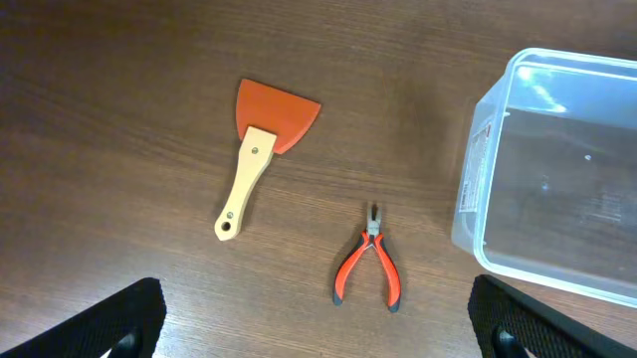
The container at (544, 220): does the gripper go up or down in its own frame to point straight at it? down
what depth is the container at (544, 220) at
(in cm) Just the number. 34.0
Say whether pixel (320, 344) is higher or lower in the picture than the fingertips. lower
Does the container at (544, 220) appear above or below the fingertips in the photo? above
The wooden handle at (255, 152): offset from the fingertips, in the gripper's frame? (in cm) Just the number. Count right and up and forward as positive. -7.1, -6.0, 26.8
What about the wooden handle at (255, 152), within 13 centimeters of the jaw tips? no
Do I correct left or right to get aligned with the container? right
